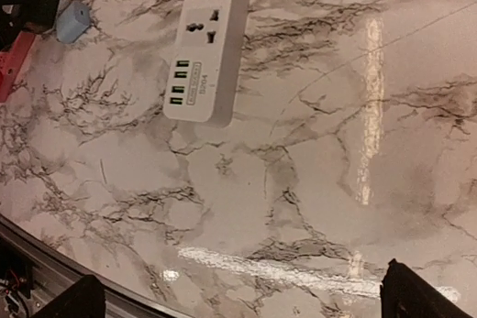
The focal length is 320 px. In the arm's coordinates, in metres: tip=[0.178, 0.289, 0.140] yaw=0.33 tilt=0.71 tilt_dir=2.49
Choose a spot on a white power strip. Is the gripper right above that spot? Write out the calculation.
White power strip: pixel (201, 89)
Spot straight below the gripper: (322, 225)
Gap right in the image ≈ -0.083 m
Gap up in the image ≈ 0.104 m
Image right, in the arm's axes = (cos(yaw), sin(yaw)) = (cos(0.33), sin(0.33)) = (0.946, 0.324)
Image up, in the arm's axes = (-sin(yaw), cos(yaw)) = (-0.324, 0.946)
Move = gap right × image right + gap up × image up = -0.083 × (0.946, 0.324) + 0.104 × (-0.324, 0.946) = (-0.112, 0.071) m
Goal = tip + move = (0.178, 0.289) + (-0.112, 0.071) = (0.066, 0.360) m
Distance to move = √((-0.112)² + 0.071²) = 0.133 m
Lined up (within 0.02 m)? 0.133 ≥ 0.02, so no
